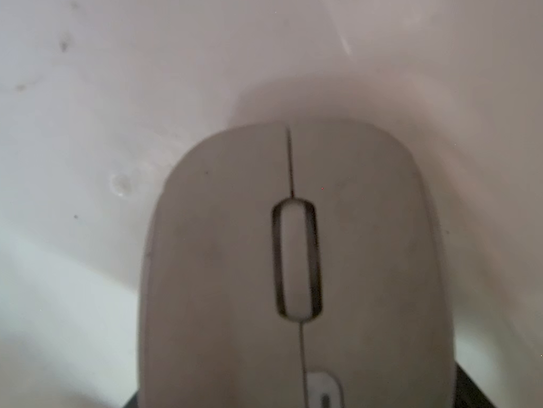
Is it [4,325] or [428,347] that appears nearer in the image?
[428,347]

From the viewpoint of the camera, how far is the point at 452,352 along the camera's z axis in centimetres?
6.7

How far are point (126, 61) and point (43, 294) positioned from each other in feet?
0.236

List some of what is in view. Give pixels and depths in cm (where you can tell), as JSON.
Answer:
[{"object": "mouse", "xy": [293, 302]}, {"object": "storage box", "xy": [18, 25], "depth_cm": 7.5}]

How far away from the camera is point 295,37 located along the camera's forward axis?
0.223 ft

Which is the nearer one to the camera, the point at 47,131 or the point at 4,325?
the point at 47,131

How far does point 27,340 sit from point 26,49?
0.280 feet

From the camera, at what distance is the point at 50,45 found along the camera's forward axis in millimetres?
76

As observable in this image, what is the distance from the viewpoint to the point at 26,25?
75 millimetres

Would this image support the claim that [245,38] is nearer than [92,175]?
Yes

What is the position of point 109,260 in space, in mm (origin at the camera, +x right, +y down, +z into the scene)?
(-43, 14, 104)

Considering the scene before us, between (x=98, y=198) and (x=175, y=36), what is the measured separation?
4.3cm

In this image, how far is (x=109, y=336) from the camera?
0.392ft

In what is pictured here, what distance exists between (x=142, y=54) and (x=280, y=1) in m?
0.030

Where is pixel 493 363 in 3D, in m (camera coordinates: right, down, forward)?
(0.070, 0.047, 0.108)

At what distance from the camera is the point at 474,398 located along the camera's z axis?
0.243ft

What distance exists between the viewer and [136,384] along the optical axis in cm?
13.0

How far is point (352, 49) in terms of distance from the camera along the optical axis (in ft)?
0.222
